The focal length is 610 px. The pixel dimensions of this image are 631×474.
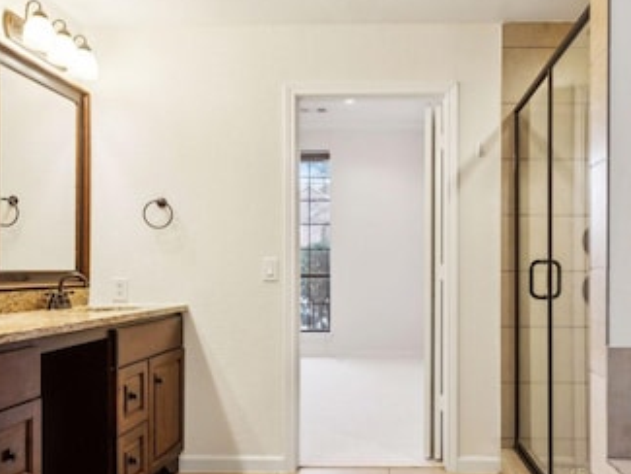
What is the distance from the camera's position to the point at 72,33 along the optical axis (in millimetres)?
3226

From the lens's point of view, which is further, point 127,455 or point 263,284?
point 263,284

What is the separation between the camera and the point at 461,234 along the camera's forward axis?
3036mm

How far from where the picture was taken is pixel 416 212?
7.25 metres

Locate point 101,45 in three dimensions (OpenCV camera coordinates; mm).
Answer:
(-1061, -957, 3315)

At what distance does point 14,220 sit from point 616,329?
2378mm

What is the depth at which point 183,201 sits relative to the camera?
10.6ft

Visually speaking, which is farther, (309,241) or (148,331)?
(309,241)

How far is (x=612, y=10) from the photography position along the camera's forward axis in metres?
1.53

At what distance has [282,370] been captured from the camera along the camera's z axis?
3.10m

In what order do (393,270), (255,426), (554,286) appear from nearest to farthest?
(554,286), (255,426), (393,270)

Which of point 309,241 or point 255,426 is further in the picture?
point 309,241

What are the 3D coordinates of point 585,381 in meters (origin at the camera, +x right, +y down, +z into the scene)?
(1.01, 0.54, 2.17)

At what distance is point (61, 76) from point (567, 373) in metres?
2.65

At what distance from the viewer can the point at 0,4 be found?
8.82 feet

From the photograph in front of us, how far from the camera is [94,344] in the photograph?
2434mm

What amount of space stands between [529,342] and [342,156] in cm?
479

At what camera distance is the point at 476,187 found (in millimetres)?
3043

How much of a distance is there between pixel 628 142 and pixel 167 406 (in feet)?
7.62

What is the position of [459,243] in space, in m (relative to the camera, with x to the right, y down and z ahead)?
(0.73, 0.04, 3.03)

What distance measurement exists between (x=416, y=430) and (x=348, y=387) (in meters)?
1.57

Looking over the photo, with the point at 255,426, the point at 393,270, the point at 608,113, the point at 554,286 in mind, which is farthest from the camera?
the point at 393,270

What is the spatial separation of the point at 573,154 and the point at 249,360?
1.83m
